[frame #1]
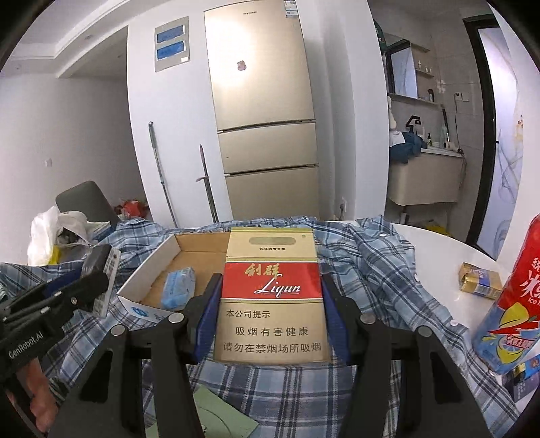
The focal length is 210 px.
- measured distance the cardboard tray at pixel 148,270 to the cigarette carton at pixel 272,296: 11 inches
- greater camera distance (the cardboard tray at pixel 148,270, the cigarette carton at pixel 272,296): the cardboard tray
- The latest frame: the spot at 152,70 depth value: 46 inches
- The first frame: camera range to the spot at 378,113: 39 inches
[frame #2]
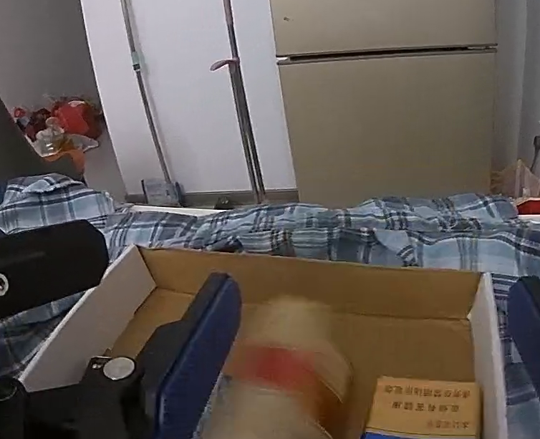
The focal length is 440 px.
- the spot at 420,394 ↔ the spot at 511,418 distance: 2 inches
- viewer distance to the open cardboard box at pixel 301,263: 11 inches
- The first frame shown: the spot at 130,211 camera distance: 97 inches
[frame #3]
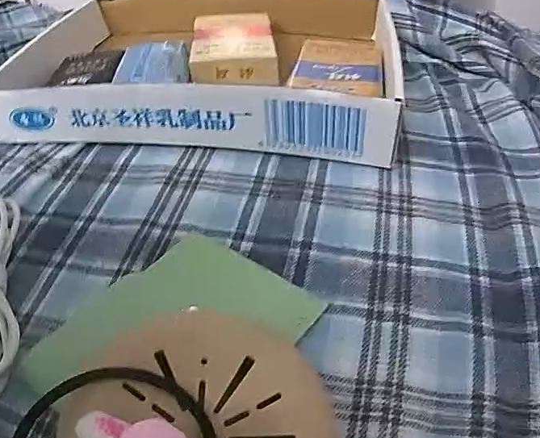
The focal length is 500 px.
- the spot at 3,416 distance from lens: 6 inches
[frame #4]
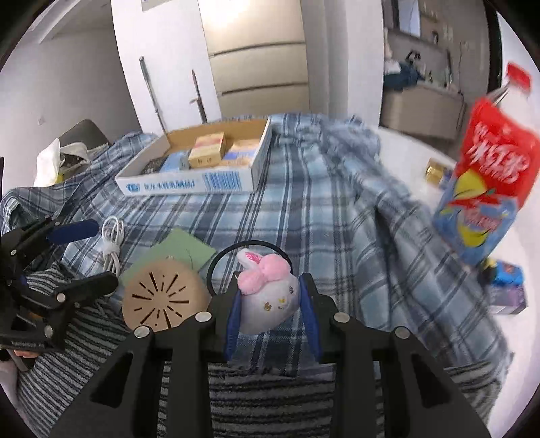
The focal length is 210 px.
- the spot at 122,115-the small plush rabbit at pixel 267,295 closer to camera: the small plush rabbit at pixel 267,295
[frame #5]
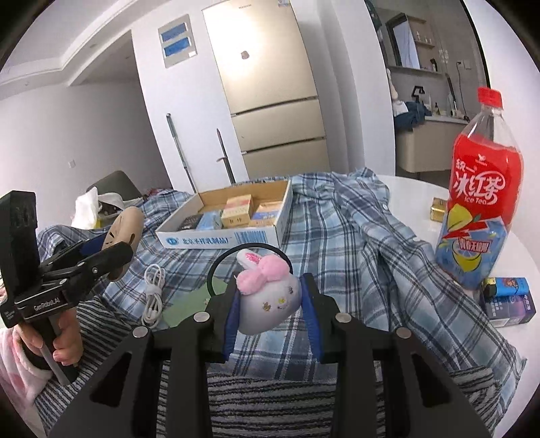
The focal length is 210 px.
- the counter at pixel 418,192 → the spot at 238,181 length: 64 inches
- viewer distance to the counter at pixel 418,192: 14 inches
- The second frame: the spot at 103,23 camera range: 61 inches
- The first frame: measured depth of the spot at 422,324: 6 inches
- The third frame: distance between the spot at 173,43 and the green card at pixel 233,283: 8 inches
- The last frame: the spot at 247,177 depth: 71 inches
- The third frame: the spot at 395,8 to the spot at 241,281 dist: 12 inches
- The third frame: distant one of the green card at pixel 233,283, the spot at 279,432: the green card at pixel 233,283
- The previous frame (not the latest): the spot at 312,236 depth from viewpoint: 8 inches
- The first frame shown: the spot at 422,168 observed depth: 43 inches
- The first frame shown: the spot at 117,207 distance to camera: 99 inches
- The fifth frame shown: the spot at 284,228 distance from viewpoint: 13 inches
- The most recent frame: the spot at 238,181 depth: 72 inches
